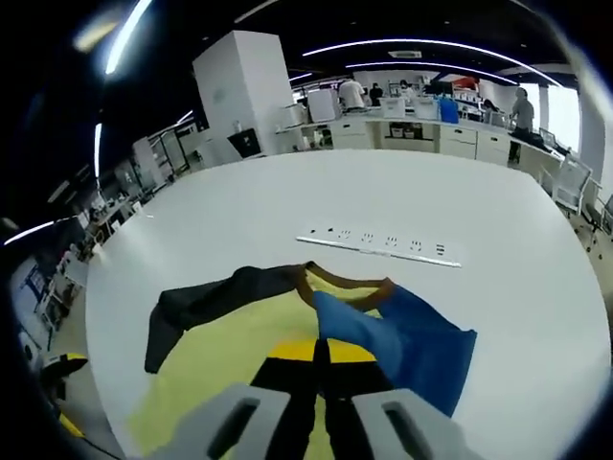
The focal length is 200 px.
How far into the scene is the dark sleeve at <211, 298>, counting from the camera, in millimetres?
Approximately 289 mm.

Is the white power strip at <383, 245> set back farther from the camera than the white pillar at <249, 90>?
No

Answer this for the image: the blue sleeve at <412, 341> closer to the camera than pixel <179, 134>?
Yes

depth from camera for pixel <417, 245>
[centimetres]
It's about 30.6 cm away.

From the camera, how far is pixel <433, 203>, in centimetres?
I'd say 38.9 cm.

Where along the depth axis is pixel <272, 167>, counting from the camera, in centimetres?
Its depth is about 82.6 cm.

